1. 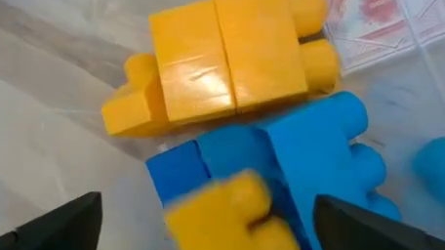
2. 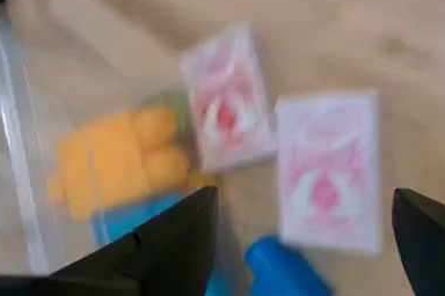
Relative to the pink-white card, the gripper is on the left.
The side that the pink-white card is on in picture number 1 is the right.
